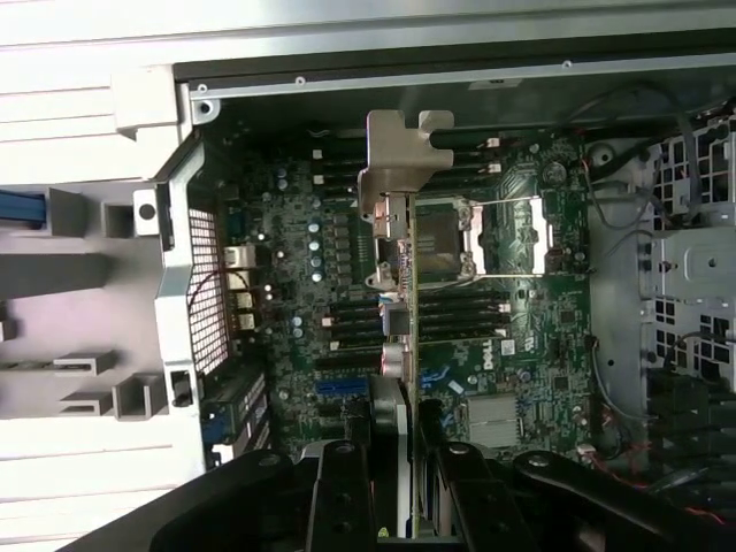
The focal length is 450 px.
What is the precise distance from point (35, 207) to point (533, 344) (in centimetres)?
41.8

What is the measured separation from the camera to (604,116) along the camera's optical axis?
1.084ft

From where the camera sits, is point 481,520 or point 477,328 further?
point 477,328

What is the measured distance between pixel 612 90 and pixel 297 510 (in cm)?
29.6

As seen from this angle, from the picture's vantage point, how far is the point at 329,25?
1.268 ft

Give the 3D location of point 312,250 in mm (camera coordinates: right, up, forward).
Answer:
(-46, 27, 381)

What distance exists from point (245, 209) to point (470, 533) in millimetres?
342

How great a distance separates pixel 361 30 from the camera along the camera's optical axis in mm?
387

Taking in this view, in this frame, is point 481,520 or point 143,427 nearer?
point 481,520

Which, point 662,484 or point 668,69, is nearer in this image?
point 668,69

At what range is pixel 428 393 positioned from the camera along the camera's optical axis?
0.396 meters

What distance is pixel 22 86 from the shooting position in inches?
15.28

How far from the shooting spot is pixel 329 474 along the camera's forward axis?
0.095 m

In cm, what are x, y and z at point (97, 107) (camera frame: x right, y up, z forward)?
(-23.5, 15.2, 39.0)

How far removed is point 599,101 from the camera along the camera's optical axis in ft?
0.959

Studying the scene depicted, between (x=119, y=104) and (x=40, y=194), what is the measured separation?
0.583 feet

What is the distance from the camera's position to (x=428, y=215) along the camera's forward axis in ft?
1.249
